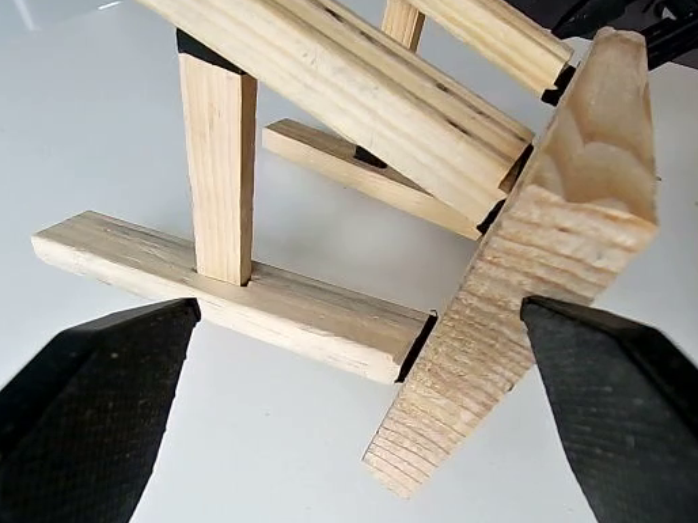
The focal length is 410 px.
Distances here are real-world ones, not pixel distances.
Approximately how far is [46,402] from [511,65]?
0.266m

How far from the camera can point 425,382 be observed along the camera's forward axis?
0.133 m

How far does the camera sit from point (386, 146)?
0.130 metres

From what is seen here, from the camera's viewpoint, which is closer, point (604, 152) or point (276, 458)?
point (604, 152)

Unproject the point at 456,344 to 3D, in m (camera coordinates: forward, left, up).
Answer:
(0.116, -0.031, -0.024)

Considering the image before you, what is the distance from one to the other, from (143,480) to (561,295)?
3.76 inches

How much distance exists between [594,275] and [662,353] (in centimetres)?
2.9

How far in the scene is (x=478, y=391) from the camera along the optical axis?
4.90 inches

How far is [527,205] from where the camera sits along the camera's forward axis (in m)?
0.088

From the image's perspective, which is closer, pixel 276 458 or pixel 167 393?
pixel 167 393

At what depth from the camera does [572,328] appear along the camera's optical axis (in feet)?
0.255

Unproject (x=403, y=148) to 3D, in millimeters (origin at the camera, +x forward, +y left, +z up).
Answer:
(129, -17, 35)

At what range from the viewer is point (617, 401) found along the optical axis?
0.065 metres

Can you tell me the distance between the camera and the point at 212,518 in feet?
0.593

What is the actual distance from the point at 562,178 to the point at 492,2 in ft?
0.638

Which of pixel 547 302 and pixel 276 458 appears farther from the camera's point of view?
pixel 276 458

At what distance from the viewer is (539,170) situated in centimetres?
9.0

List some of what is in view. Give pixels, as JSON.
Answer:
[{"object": "crossbar", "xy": [216, 166]}]
